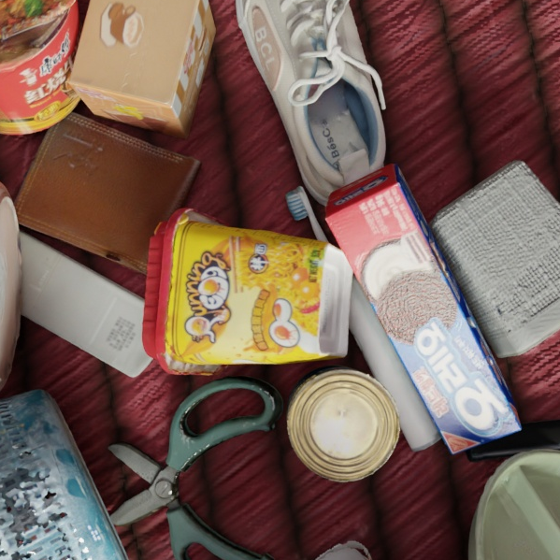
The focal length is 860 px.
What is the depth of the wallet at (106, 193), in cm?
67.0
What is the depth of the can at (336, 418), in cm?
61.2
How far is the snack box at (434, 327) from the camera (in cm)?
60.5
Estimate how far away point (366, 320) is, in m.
0.645
